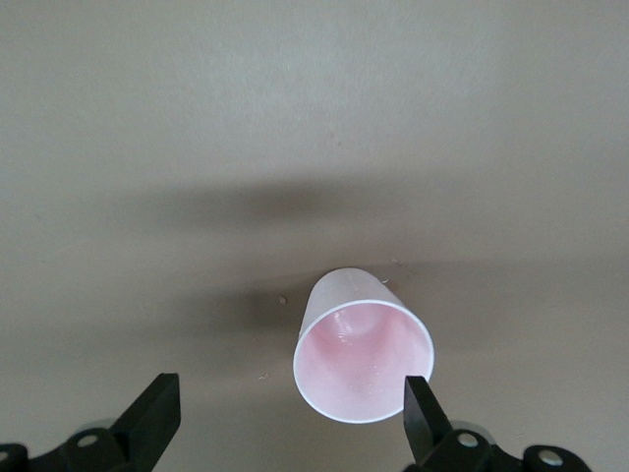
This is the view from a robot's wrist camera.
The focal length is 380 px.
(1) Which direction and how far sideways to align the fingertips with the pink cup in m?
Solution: 0.04 m to the right or so.
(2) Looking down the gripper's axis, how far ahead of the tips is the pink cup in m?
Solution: 0.11 m ahead.
